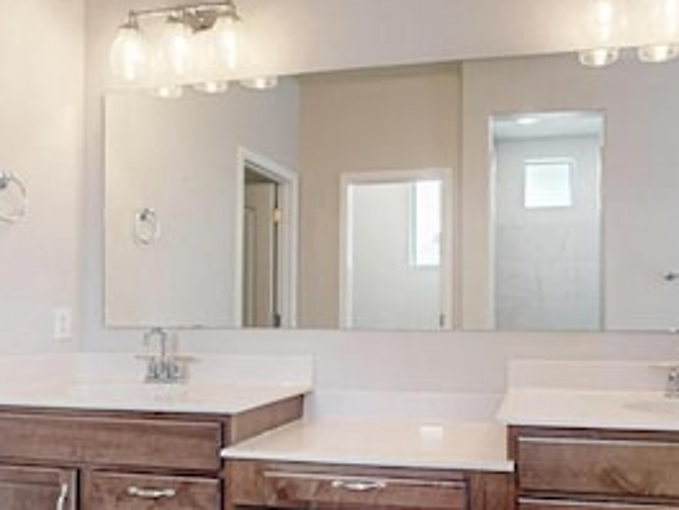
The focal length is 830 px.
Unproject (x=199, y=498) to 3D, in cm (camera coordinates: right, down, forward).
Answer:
(-39, 67, 222)

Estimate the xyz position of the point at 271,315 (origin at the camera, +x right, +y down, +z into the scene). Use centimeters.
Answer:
(-24, 21, 286)

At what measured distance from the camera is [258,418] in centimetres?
241

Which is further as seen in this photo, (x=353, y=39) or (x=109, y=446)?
(x=353, y=39)

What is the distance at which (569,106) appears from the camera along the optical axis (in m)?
2.66

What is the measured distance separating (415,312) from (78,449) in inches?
45.1

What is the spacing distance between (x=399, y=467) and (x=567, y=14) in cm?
154

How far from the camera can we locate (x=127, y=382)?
2.92 m

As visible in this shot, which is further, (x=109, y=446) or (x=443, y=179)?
(x=443, y=179)

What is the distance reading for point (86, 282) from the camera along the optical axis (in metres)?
3.06

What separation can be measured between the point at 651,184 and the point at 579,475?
3.35 ft

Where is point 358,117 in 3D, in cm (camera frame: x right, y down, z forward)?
(6, -46, 285)

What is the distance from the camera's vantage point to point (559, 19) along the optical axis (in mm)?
2697

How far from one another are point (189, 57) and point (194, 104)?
164 millimetres

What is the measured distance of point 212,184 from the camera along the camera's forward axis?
2.96 meters

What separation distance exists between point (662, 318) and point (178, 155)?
5.66 ft

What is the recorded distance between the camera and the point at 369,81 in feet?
9.32

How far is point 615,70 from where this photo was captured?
262 cm

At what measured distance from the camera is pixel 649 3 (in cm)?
260

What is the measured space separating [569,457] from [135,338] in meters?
1.66

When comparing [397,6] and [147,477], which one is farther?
[397,6]
